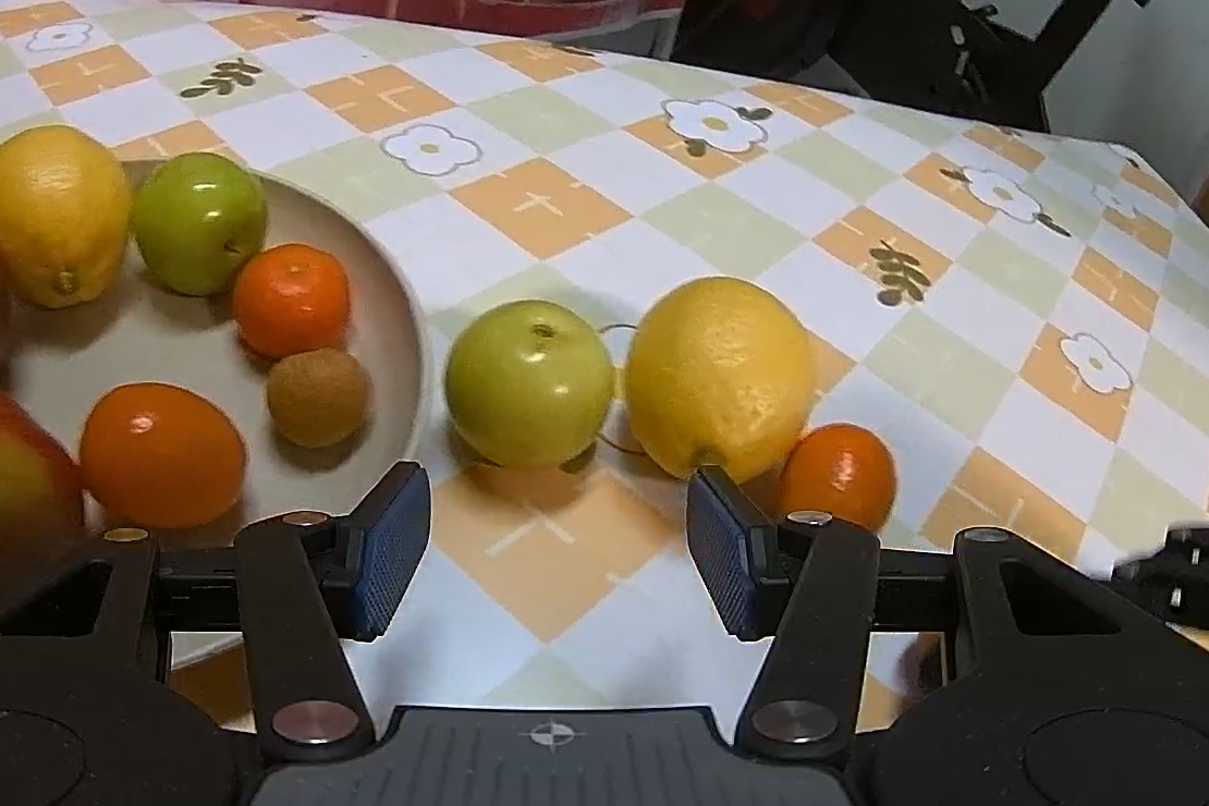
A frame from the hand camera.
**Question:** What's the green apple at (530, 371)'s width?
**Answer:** 1.8 inches

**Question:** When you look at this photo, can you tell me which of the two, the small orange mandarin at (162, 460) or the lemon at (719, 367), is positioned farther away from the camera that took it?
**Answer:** The lemon

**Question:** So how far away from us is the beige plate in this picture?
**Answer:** 9.3 inches

